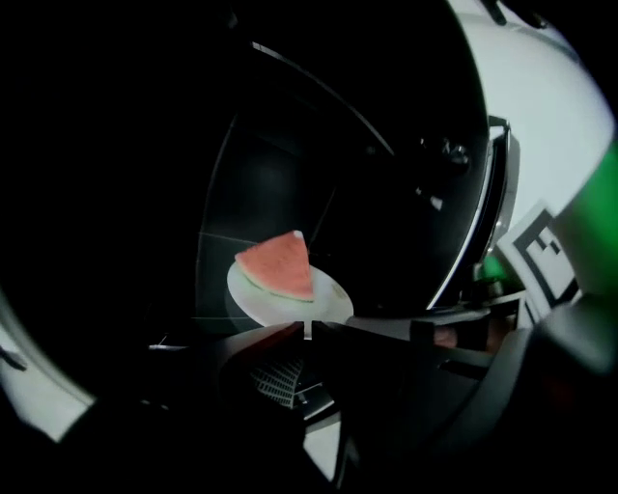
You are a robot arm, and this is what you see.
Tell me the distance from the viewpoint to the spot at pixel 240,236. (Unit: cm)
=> approximately 31.7 centimetres
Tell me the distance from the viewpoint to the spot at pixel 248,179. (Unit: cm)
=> approximately 28.2 centimetres
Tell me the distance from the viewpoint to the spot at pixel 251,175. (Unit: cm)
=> approximately 28.1 centimetres
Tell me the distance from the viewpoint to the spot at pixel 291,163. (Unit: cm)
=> approximately 31.0 centimetres
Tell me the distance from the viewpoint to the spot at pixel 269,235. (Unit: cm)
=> approximately 35.2 centimetres
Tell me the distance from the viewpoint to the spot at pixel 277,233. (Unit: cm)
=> approximately 36.0 centimetres
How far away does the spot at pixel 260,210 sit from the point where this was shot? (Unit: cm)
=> approximately 32.0 centimetres
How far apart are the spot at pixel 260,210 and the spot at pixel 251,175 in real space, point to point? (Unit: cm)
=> approximately 8.1 centimetres
